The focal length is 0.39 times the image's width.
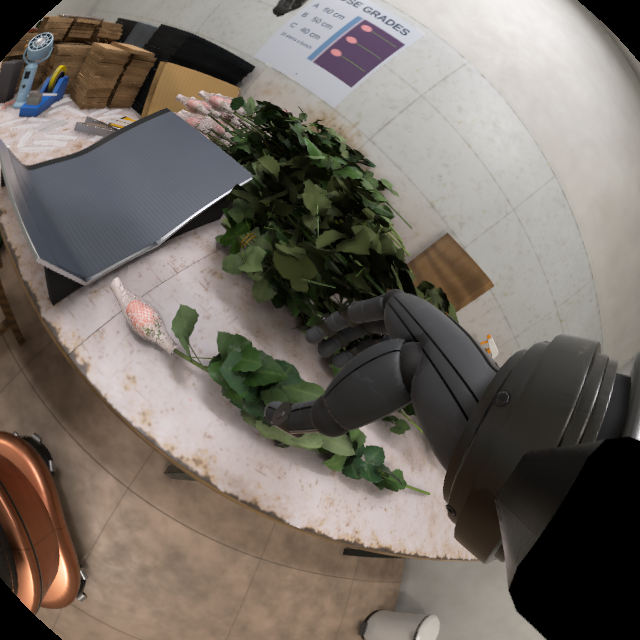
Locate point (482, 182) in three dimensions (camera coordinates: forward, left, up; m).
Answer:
(0.616, -0.547, 0.463)

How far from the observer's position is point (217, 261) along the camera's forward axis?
14.34 inches

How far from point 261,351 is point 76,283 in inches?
8.92

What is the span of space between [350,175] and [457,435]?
48.9cm

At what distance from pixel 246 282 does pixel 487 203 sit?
0.82m

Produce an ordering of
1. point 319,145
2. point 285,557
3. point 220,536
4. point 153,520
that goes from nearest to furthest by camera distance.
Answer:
point 319,145 → point 153,520 → point 220,536 → point 285,557

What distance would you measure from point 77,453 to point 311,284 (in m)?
0.98

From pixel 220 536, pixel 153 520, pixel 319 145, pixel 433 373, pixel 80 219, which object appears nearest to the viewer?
pixel 433 373

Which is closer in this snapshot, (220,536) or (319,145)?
(319,145)

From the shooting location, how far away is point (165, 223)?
0.29 metres

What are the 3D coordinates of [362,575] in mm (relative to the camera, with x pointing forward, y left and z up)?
(833, -236, -1421)

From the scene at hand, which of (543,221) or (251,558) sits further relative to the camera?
(251,558)

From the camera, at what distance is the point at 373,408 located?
0.08m

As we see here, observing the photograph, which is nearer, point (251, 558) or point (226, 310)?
point (226, 310)

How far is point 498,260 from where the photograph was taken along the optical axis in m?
0.74

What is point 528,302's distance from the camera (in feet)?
2.53

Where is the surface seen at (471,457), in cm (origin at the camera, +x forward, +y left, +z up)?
(3.9, -3.1, -2.8)

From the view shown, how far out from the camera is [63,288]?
0.506ft

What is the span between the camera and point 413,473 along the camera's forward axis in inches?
15.95

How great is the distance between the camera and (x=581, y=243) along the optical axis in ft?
1.83

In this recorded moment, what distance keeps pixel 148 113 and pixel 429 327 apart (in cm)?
81.7

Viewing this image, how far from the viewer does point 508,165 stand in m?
0.55

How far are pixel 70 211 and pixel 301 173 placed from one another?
0.32 m
